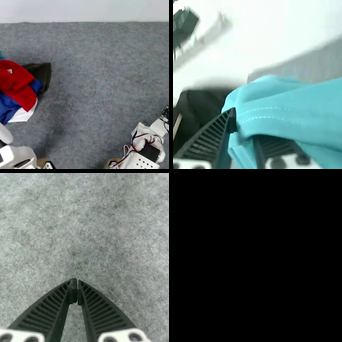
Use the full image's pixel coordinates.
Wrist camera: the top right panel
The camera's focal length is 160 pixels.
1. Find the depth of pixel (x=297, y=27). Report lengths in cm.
Around 50.3 cm.
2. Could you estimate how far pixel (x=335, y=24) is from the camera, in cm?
Depth: 48.1 cm.
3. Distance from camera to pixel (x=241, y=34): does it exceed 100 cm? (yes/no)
No.
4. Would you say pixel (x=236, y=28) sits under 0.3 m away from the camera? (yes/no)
No.
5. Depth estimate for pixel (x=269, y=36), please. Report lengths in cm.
I'd say 53.8 cm.
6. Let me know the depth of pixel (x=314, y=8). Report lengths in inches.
The camera is 17.9 in from pixel (x=314, y=8).
